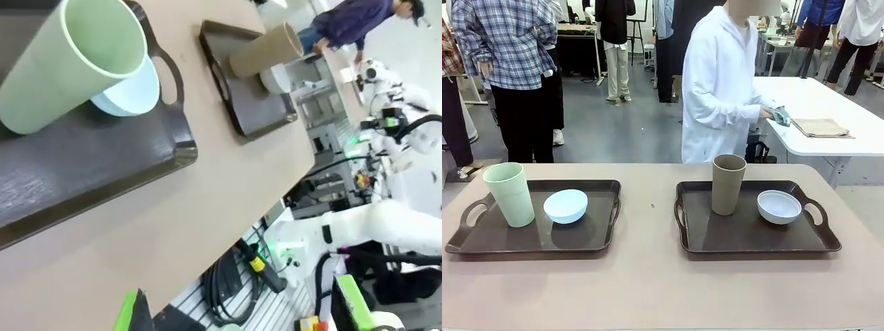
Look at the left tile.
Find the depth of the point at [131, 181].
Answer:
42.8 centimeters.
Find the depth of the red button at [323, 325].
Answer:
99.8 centimeters.
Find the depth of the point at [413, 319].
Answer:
313.7 centimeters.
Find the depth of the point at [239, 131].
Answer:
70.5 centimeters.
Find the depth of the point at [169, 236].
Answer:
47.7 centimeters.
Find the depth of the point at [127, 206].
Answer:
42.8 centimeters.
